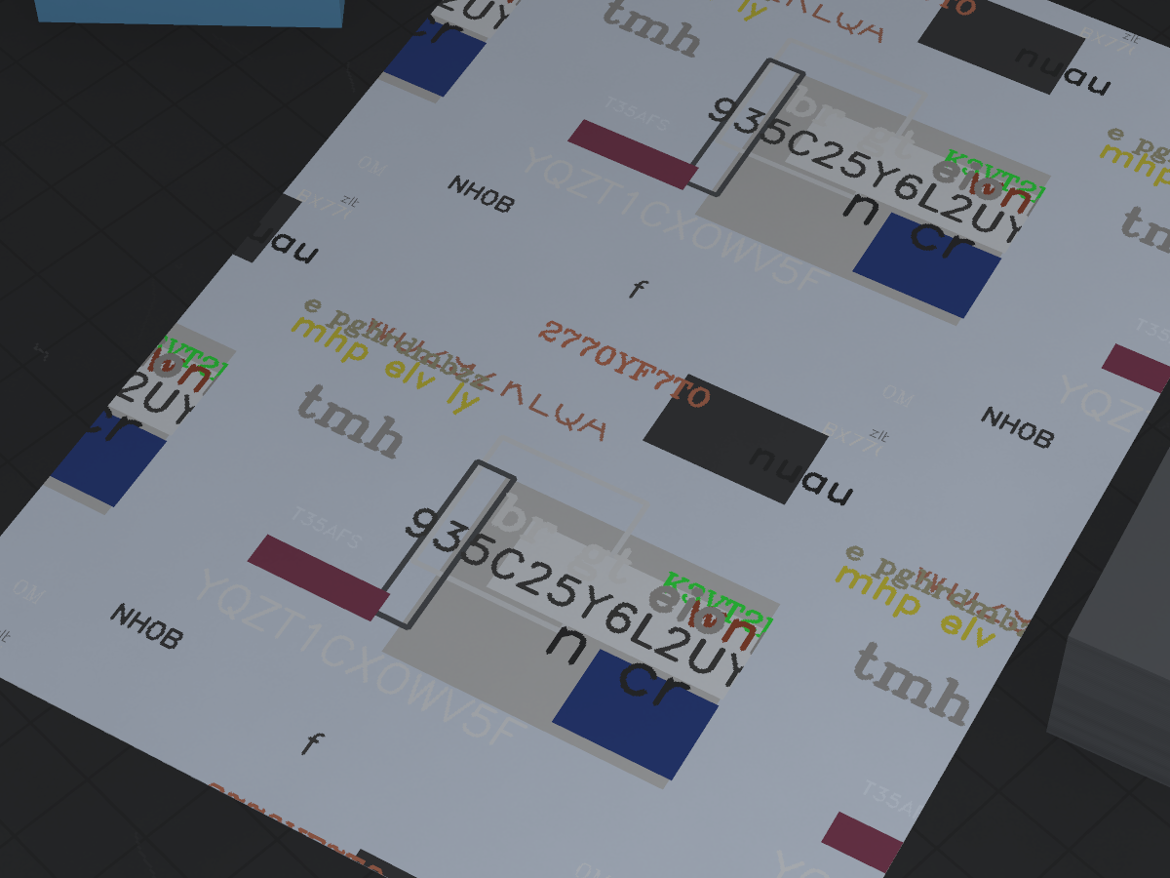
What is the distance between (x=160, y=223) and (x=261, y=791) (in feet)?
0.527

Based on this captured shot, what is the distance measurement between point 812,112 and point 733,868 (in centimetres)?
21.2

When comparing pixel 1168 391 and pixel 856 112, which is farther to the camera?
pixel 856 112

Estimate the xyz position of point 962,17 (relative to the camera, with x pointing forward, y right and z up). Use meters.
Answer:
(0.780, 0.096, 0.107)

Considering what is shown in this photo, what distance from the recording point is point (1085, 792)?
647mm

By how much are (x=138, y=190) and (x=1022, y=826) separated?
10.50 inches

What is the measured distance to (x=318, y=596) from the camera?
67.6 cm

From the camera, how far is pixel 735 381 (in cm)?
71.1

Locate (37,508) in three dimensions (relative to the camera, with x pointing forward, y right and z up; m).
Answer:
(0.690, -0.123, -0.016)

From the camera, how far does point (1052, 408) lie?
0.706 m

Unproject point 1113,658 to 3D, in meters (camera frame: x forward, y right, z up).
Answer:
(0.622, 0.107, -0.044)

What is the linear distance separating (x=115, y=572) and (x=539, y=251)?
5.17 inches

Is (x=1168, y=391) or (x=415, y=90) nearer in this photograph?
(x=1168, y=391)

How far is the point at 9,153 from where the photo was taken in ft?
2.473

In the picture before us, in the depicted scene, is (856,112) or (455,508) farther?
(856,112)

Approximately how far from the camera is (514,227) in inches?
29.09

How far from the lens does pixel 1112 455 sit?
698 millimetres

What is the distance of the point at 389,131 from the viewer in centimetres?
75.7

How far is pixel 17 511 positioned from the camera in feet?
2.265

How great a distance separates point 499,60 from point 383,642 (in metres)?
0.174

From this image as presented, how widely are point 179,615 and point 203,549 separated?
0.018m
